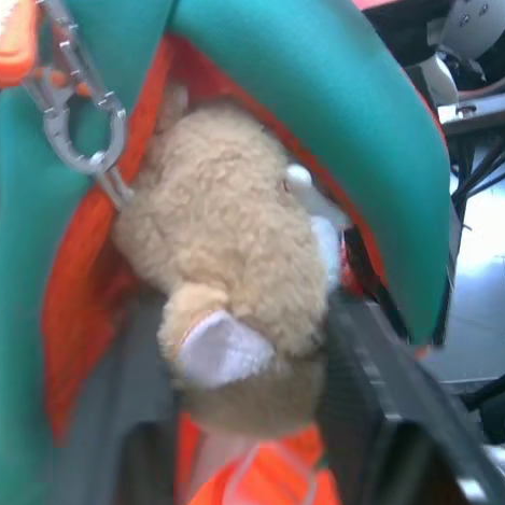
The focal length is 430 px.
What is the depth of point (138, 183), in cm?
7.9
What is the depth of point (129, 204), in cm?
7.9
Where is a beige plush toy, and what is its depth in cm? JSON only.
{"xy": [213, 230], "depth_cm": 7.5}
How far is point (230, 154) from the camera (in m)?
0.077
